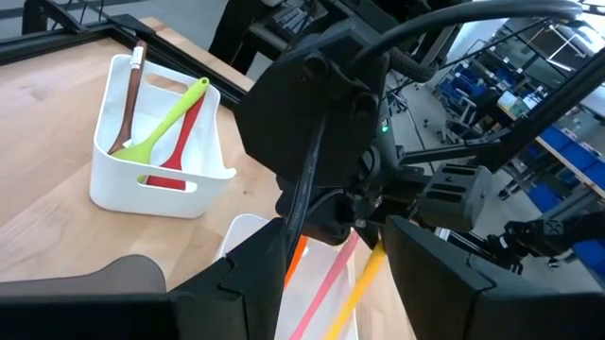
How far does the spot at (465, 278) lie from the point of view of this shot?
The camera is 61 mm from the spot at (465, 278).

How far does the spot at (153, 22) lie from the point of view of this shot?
The camera is 652 mm from the spot at (153, 22).

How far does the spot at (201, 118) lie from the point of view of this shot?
The camera is 430 mm from the spot at (201, 118).

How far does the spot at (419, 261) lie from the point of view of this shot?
The camera is 78 mm from the spot at (419, 261).

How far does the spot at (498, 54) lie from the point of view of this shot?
The camera is 4465 mm from the spot at (498, 54).

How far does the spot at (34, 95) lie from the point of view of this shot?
The camera is 366 mm from the spot at (34, 95).

